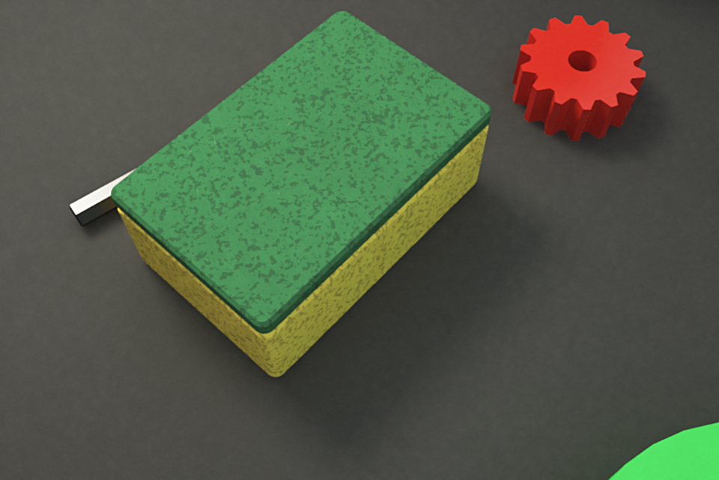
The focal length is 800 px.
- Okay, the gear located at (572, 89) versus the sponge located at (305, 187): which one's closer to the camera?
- It's the sponge.
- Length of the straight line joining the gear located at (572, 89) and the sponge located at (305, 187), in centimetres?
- They're about 10.0 cm apart.
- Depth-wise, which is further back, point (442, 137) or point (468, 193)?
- Point (468, 193) sits farther back.
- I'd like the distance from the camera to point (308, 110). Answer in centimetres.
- 22.5 cm, roughly.
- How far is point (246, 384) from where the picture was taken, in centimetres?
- Roughly 22.3 cm.
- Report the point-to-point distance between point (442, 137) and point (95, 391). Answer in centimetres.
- Roughly 12.0 cm.
